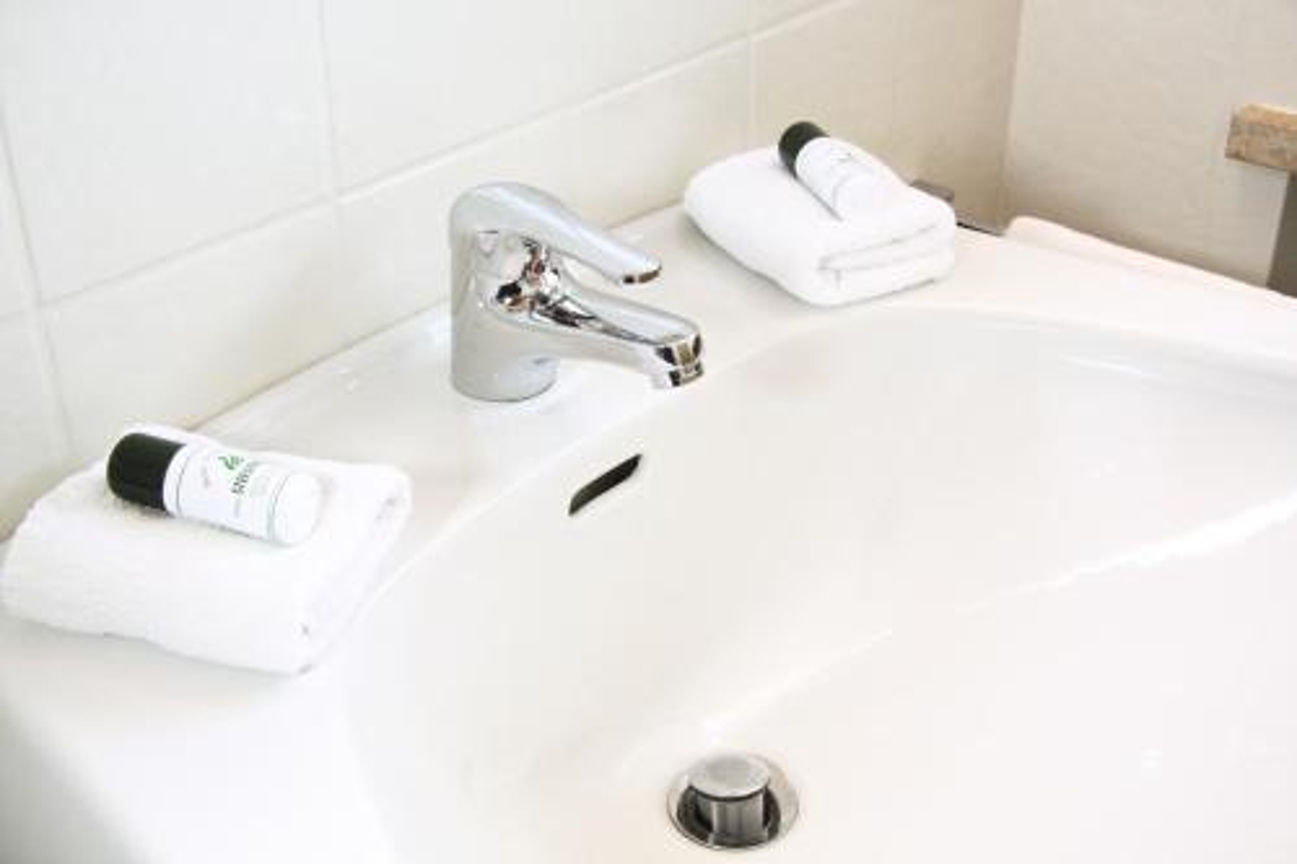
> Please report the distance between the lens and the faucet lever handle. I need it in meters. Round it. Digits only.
1.3
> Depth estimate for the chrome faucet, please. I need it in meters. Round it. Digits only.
1.3
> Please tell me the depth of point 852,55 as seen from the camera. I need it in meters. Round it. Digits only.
1.6
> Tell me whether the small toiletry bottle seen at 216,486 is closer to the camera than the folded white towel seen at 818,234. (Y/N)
Y.
